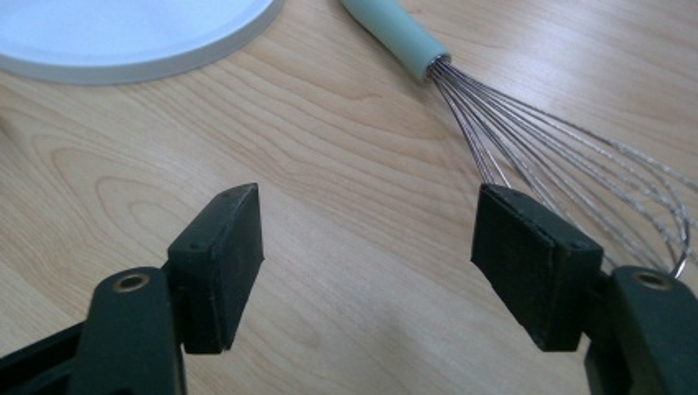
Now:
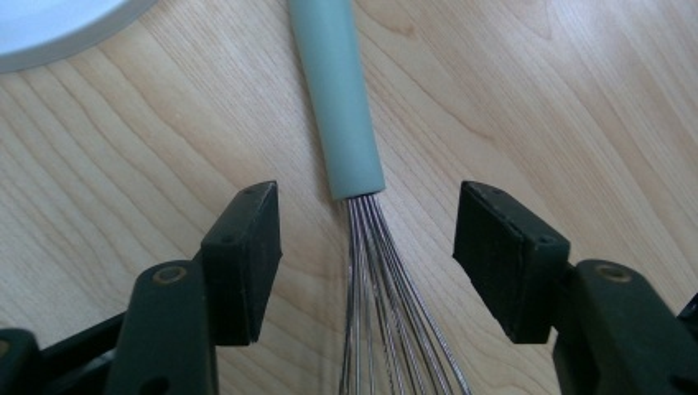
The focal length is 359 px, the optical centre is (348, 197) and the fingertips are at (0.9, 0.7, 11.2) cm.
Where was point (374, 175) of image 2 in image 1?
[434, 44]
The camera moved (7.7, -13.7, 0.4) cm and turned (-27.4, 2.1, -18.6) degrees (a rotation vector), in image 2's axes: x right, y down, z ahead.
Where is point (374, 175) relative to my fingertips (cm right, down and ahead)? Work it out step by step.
In image 1: (434, 44)
Lens distortion: small
With the camera's turn undone = (434, 44) rotated by (27.4, -2.1, 18.6) degrees = (547, -171)
Parallax in y = -171 - 175 = -346 px
Pixels from centre = -171 - 197 = -368 px
Depth = (focal length × move down - pixels from centre × move ahead) / parallax = (359 × (-13.7) - (-368) × 0.4) / (-346) = (-4918.3 - (-147.2)) / (-346) = -4771.1 / (-346) = 13.8 cm
Right of the camera = (x - centre x) × depth / focal length = (374 - 348) × 13.8 / 359 = 1.0 cm
Down from the camera = (y - centre y) × depth / focal length = (175 - 197) × 13.8 / 359 = -0.8 cm
From the fingertips = (right, down, depth) - fingertips = (1.0, -0.8, 13.8) - (0.9, 0.7, 11.2) = (0.1, -1.5, 2.6) cm
Between the fingers? no
